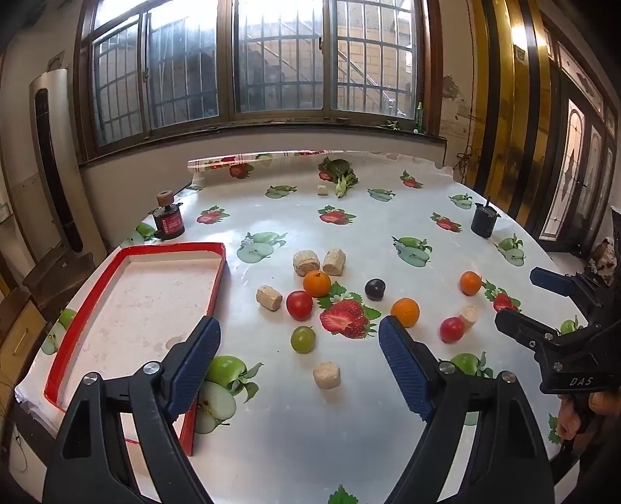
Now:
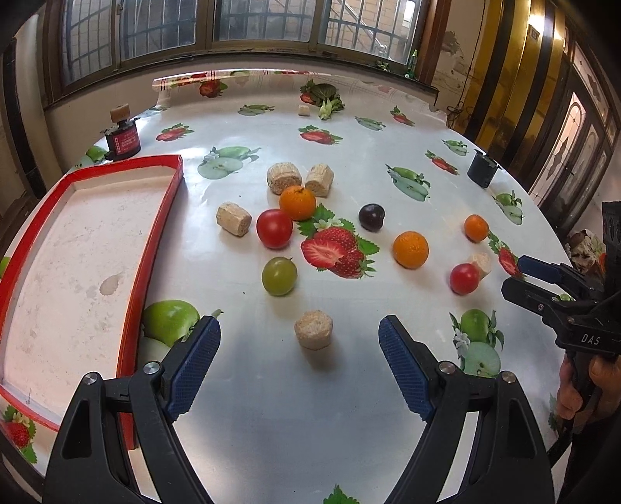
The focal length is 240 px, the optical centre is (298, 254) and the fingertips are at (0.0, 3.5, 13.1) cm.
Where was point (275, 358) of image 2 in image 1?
[300, 395]
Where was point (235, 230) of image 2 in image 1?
[271, 307]
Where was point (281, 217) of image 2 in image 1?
[304, 297]
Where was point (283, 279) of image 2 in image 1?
[305, 341]
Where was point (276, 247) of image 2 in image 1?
[300, 318]
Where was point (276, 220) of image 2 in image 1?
[300, 299]
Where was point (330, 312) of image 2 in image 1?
[340, 364]
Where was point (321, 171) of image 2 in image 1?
[334, 255]
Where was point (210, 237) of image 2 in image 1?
[251, 311]
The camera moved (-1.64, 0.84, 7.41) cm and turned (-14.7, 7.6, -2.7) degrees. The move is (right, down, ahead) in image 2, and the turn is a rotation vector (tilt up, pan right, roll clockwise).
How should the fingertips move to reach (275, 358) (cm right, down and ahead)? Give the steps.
In image 1: (300, 395)
Lens distortion: too large to triangulate
Depth ≈ 14.7 cm
Right of the camera ≈ -1.5 cm
Down from the camera ≈ 6.9 cm
From the fingertips = (right, down, depth) - fingertips = (-1.5, 6.9, 14.7) - (0.0, 3.5, 13.1) = (-1.5, 3.4, 1.6) cm
Is that point where the fingertips would close? no
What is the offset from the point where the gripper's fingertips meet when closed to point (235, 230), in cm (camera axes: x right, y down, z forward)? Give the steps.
In image 1: (271, 307)
Lens distortion: too large to triangulate
Depth ≈ 20.1 cm
Right of the camera = (x - centre x) × depth / focal length = (235 - 298) × 20.1 / 240 = -5.3 cm
Down from the camera = (y - centre y) × depth / focal length = (230 - 254) × 20.1 / 240 = -2.0 cm
From the fingertips = (right, down, depth) - fingertips = (-5.3, -2.0, 20.1) - (0.0, 3.5, 13.1) = (-5.3, -5.5, 7.0) cm
Is that point where the fingertips would close? no
